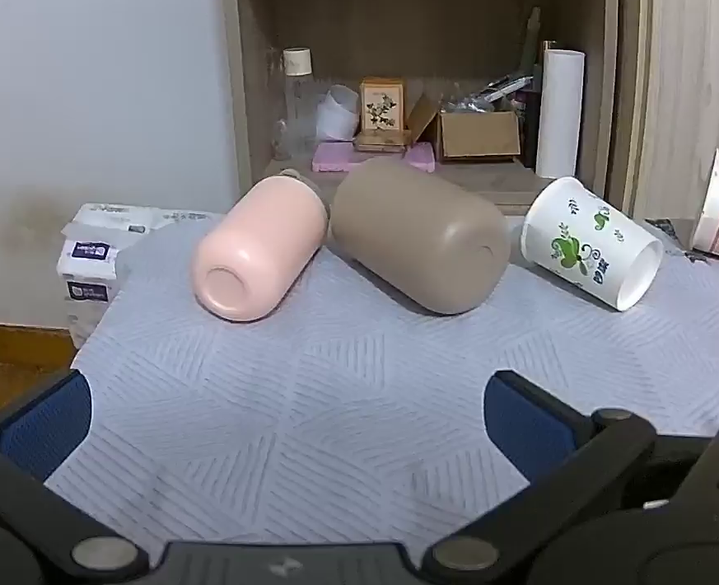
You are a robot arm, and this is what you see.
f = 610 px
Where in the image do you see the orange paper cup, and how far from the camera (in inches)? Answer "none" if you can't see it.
none

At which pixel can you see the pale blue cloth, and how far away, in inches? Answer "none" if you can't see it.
(357, 400), 12.1 inches

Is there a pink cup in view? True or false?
True.

